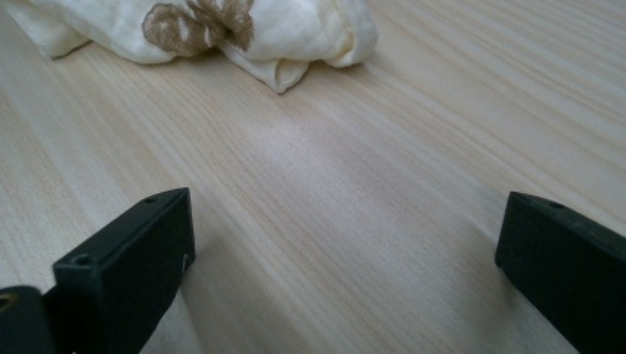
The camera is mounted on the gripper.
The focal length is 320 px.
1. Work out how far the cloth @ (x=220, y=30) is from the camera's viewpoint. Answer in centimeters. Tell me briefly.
Depth: 12.3cm.
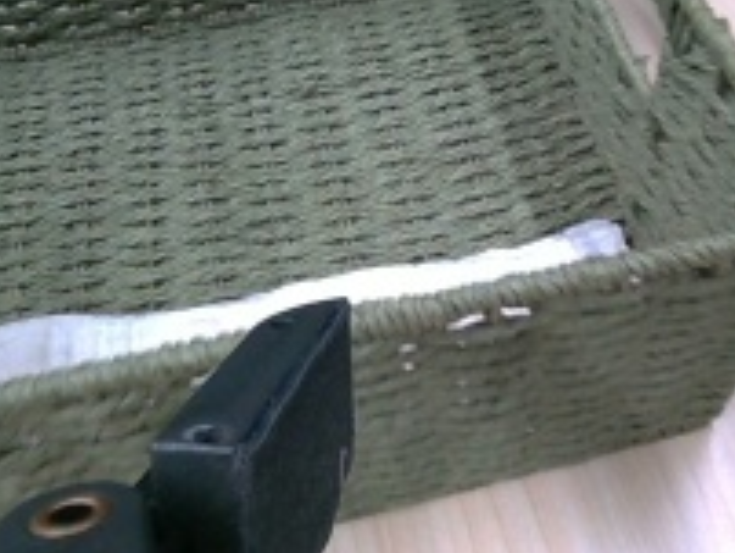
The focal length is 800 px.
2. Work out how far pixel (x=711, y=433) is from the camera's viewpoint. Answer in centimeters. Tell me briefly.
Depth: 25.9cm.
